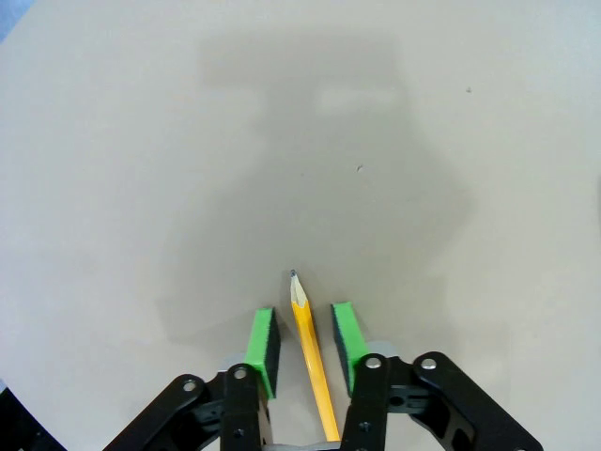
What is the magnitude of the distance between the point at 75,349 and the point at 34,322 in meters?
0.039

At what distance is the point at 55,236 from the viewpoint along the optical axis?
154 mm

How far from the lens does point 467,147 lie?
12.9cm

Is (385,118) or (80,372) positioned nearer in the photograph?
(385,118)

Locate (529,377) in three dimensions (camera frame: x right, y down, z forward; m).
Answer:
(0.143, 0.091, 0.170)

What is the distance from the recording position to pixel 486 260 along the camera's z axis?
146mm

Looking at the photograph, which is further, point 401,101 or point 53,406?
point 53,406

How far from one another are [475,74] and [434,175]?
48mm

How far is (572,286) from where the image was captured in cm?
14.8

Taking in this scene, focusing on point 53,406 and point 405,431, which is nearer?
point 405,431

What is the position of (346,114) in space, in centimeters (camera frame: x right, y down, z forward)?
(1.7, -4.7, 12.9)

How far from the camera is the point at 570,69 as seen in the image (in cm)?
11.2

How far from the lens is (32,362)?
19.2 centimetres

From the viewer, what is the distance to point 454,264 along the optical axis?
147 mm

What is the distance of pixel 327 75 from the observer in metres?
0.124

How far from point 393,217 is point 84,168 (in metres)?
0.148

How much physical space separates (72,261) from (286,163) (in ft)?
0.429

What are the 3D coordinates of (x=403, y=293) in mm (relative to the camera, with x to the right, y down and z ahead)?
(46, 28, 153)

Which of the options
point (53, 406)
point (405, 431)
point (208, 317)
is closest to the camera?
point (208, 317)

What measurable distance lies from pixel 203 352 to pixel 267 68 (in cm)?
14.4

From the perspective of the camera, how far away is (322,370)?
162 millimetres

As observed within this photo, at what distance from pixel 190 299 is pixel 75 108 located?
11.2 centimetres

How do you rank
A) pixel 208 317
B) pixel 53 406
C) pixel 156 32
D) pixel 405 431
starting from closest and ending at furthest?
pixel 156 32, pixel 208 317, pixel 405 431, pixel 53 406
